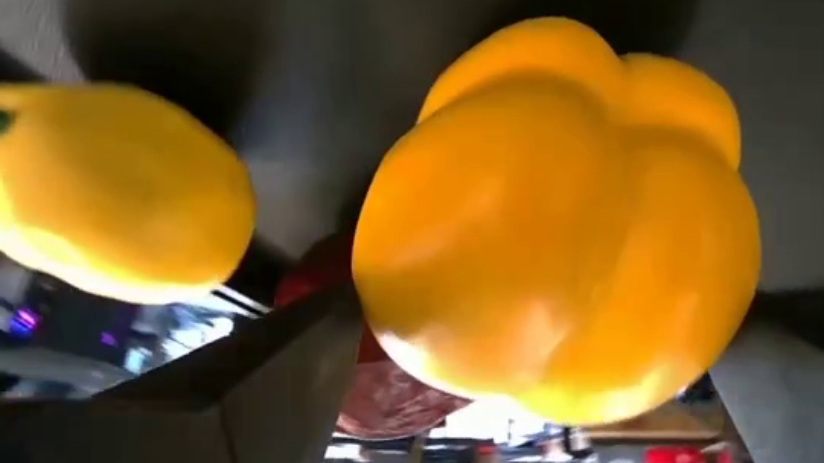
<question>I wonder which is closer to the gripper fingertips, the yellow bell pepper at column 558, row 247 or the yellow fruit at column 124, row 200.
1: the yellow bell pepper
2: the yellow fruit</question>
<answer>1: the yellow bell pepper</answer>
